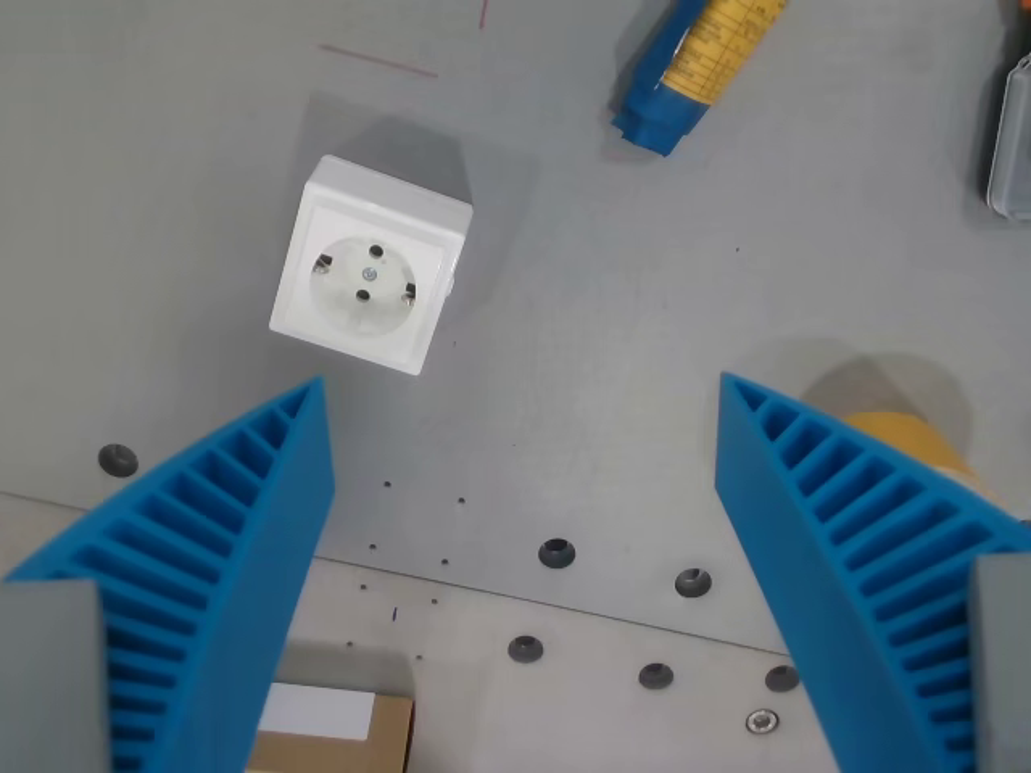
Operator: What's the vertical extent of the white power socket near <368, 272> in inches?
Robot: Around 2.0 inches
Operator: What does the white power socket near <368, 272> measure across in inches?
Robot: Around 2.4 inches
